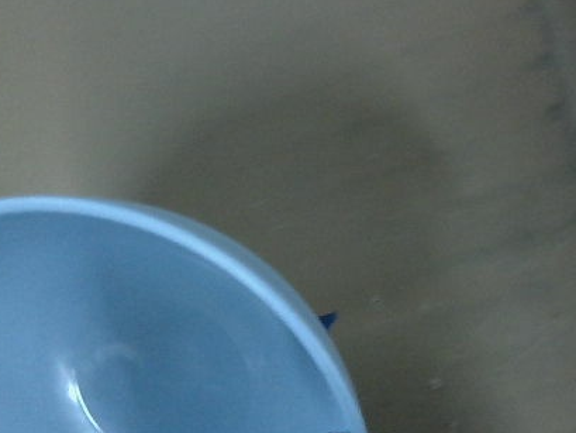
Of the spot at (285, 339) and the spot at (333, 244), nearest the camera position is the spot at (285, 339).
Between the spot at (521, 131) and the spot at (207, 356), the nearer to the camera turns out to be the spot at (207, 356).
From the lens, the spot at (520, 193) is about 23.8 cm away.
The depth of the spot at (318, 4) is 24.3 cm.
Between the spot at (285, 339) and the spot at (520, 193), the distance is 11.7 cm.
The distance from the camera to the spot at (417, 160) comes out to 24.3 cm.
